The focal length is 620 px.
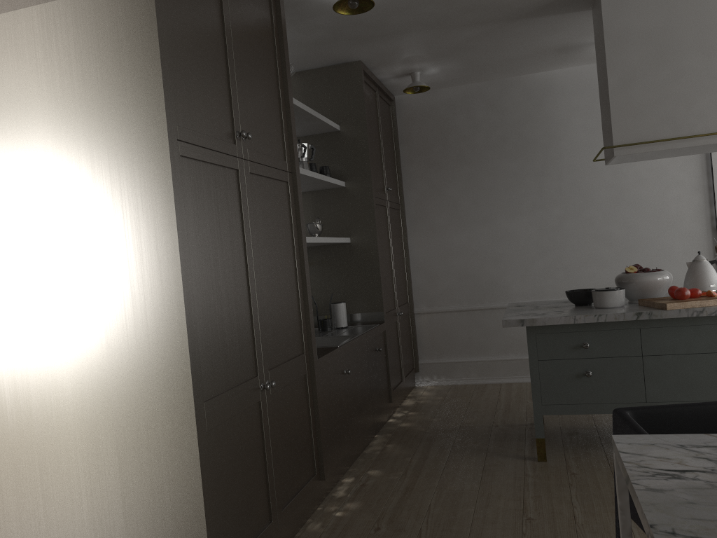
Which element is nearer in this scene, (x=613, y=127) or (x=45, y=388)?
(x=45, y=388)

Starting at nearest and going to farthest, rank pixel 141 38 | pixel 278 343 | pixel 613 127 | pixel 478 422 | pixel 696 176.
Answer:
pixel 141 38 < pixel 278 343 < pixel 613 127 < pixel 478 422 < pixel 696 176

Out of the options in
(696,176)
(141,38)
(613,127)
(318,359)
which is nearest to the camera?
(141,38)

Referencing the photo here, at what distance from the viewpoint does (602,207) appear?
15.4 ft

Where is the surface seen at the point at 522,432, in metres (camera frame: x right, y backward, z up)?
(0.94, -3.57, -0.94)

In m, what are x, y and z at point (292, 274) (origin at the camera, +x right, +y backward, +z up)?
(-0.28, -2.67, -0.03)

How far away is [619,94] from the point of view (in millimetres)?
3153

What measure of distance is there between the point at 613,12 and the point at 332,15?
1431mm

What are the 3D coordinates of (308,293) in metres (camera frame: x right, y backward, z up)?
(-0.22, -2.76, -0.11)

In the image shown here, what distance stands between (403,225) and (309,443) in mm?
2663

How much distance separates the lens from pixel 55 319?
6.24 feet

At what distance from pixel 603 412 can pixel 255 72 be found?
222 cm

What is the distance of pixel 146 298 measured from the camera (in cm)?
181

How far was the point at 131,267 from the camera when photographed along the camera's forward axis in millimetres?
1821

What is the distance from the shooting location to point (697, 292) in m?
2.89

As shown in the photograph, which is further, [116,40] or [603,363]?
[603,363]

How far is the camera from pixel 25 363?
194cm

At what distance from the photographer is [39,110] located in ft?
6.19

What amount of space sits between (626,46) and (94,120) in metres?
2.59

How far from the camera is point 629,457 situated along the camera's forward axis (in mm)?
1395

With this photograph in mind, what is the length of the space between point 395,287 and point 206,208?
2.72m

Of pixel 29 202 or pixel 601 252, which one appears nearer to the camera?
pixel 29 202

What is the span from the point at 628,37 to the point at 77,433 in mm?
3041
